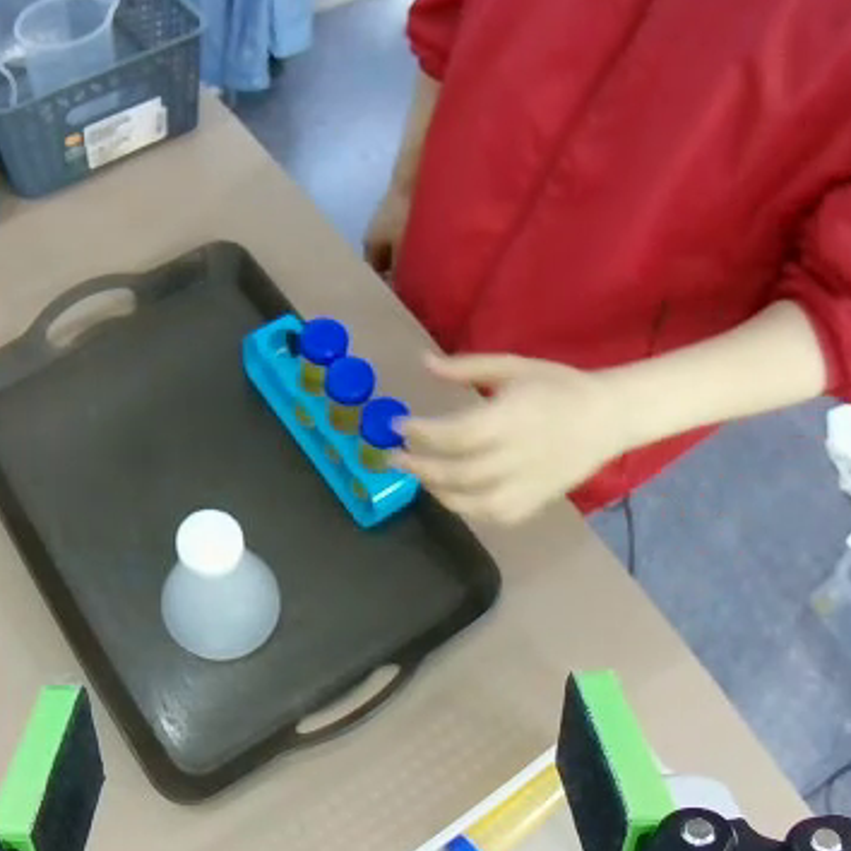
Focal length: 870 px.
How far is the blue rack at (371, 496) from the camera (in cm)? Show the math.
Actual size ≈ 17.3 cm
Edge pixels: (259, 329), (394, 514)
Size in pixels = √((394 - 259)² + (514 - 329)²) = 229 px
Depth = focal length × actual size / size in pixels = 870 × 17.3 / 229 = 65.7 cm
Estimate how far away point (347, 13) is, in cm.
235.0
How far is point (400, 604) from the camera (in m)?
0.628
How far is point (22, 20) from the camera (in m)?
0.746
